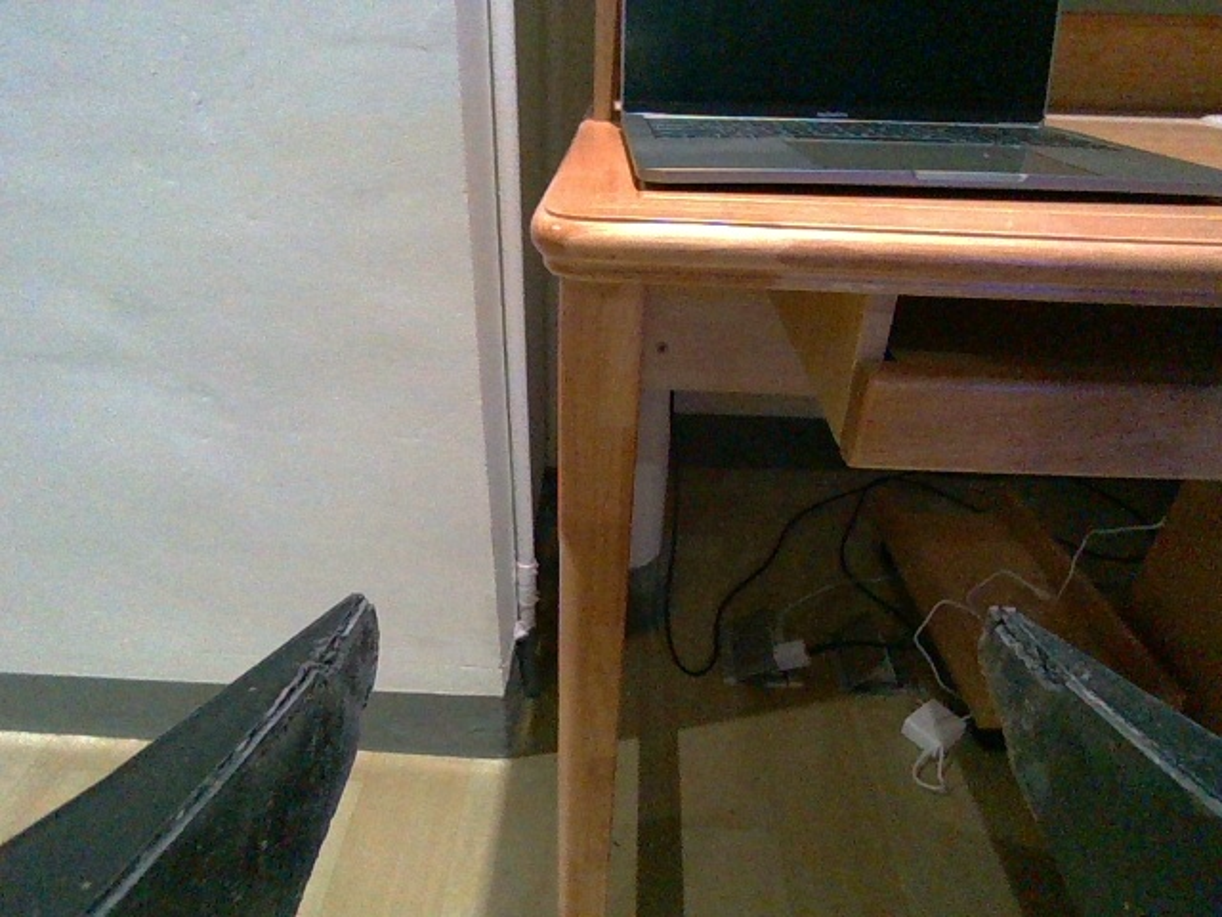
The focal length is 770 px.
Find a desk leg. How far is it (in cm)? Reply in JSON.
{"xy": [600, 314], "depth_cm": 33.4}
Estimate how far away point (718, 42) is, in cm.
54.0
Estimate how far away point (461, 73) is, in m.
0.569
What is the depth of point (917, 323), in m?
0.346
